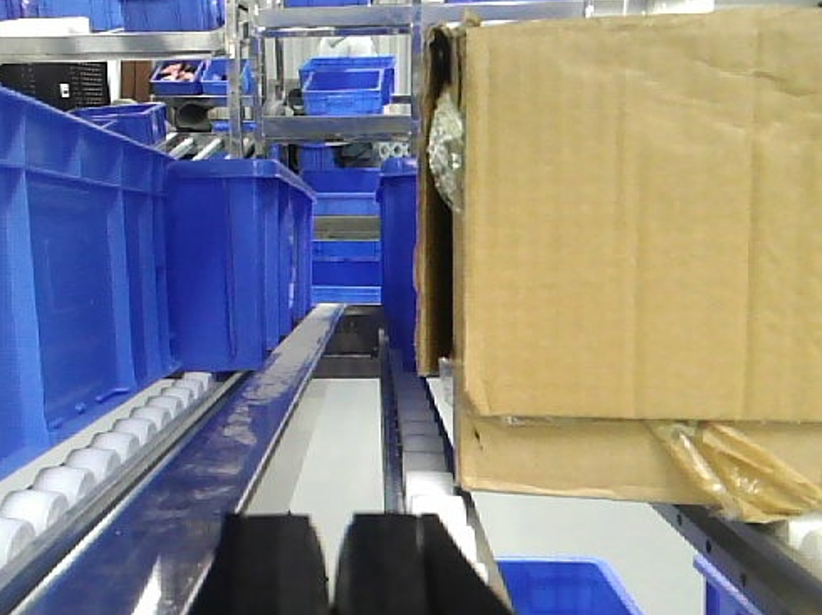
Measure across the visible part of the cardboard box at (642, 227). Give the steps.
Actual span ≈ 19.1 cm
Opposite edges: (642, 17), (642, 498)
Apparent span = 498 - 17 = 481 px
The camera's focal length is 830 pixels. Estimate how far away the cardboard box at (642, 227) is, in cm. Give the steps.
Distance = focal length * actual span / apparent span = 830 * 19.1 / 481 = 33.0 cm
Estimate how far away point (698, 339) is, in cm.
33.5
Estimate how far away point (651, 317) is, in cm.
33.7
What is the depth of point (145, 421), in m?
0.49
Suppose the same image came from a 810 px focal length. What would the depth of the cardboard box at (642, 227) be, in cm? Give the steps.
Distance = focal length * actual span / apparent span = 810 * 19.1 / 481 = 32.2 cm
